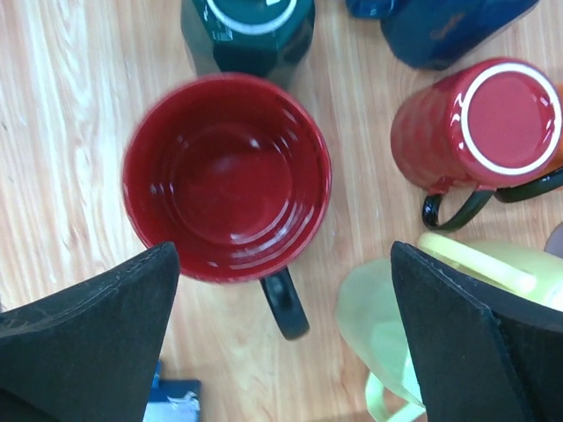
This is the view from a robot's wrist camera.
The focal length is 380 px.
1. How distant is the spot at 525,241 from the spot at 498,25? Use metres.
0.191 m
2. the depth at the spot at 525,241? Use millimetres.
330 mm
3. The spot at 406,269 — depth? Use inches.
5.1 in
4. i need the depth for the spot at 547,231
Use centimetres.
33.2 cm
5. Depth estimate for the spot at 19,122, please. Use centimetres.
27.7 cm
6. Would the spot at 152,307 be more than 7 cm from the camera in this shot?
yes
